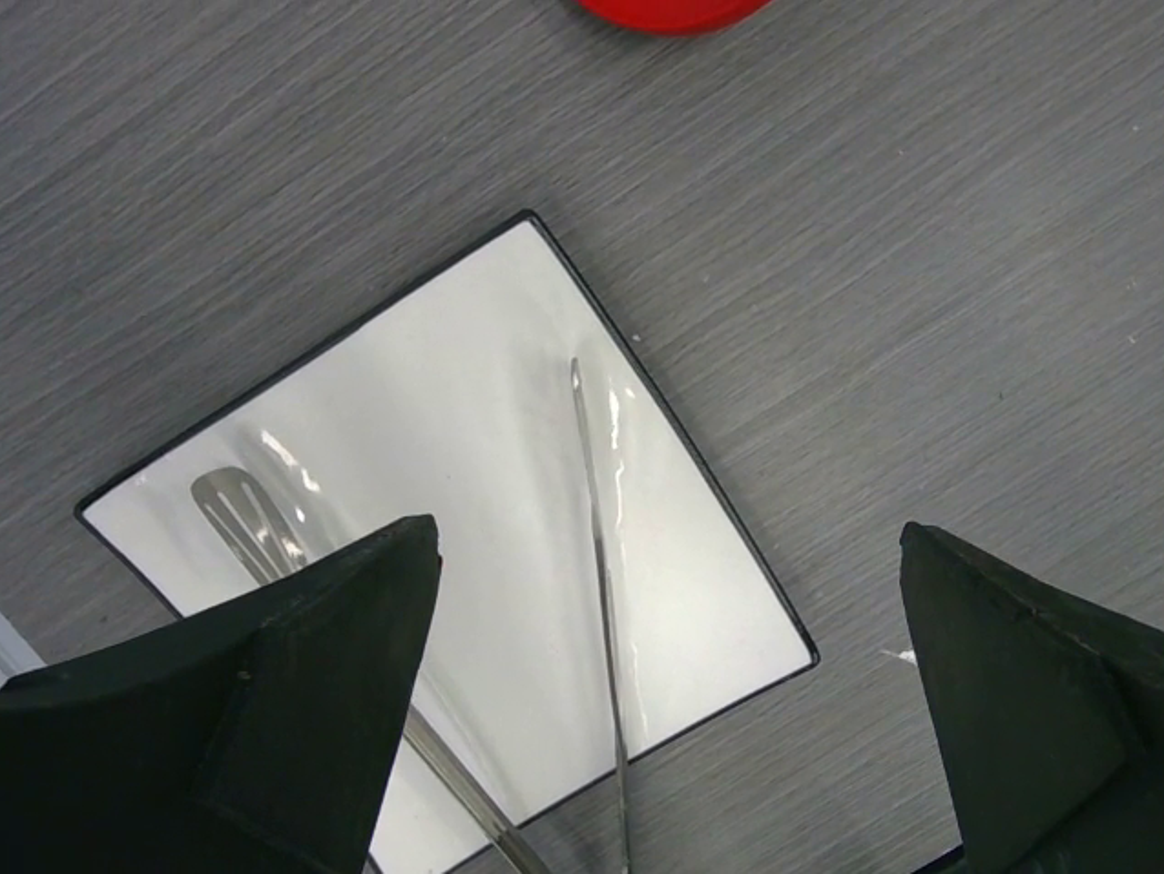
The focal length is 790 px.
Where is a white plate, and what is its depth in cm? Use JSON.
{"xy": [420, 422], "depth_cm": 31.2}
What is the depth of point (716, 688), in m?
0.33
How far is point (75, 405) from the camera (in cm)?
31.9
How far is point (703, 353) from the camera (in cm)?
32.7
